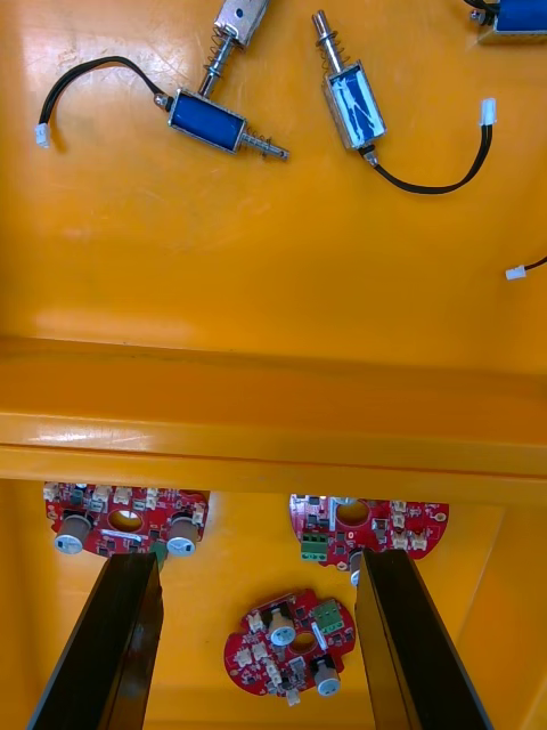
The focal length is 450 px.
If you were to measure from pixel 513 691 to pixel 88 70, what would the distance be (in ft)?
1.286

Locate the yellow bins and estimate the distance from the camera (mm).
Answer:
[274,422], 180 mm

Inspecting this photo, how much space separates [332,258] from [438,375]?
8.4 centimetres

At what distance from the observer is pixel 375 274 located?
220 millimetres

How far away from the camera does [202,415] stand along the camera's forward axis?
0.593ft

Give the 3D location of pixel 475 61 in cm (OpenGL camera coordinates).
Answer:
(9.0, 12.4, -18.7)

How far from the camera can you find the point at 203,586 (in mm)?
290

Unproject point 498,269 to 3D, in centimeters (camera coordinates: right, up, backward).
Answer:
(11.7, 4.2, -22.1)

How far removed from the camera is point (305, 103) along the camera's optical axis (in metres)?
0.191

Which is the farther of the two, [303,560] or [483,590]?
[483,590]

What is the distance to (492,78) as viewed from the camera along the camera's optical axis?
0.623 feet

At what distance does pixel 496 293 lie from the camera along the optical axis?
22.5cm

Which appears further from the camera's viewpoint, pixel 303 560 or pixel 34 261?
pixel 303 560

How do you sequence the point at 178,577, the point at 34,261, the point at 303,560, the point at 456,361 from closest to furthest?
the point at 34,261, the point at 456,361, the point at 303,560, the point at 178,577

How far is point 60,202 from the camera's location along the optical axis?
0.203m

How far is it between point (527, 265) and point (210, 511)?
219 mm

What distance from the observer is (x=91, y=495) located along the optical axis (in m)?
0.247

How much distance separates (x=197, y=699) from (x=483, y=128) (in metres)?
0.404

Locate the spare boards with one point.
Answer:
[290, 645]
